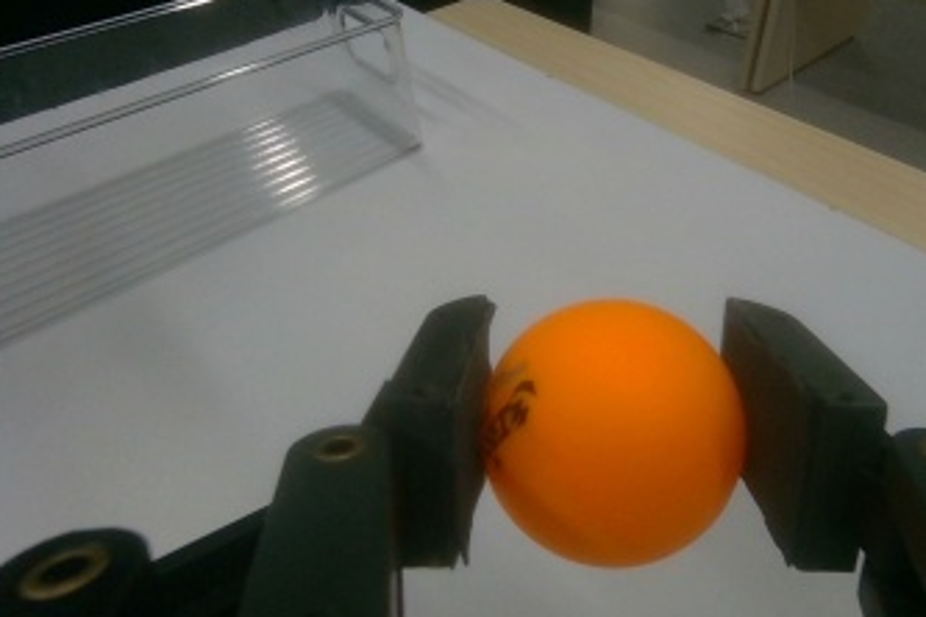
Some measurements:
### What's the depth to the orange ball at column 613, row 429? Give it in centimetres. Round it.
Maybe 7 cm.

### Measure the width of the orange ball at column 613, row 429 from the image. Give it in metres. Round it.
About 0.04 m.

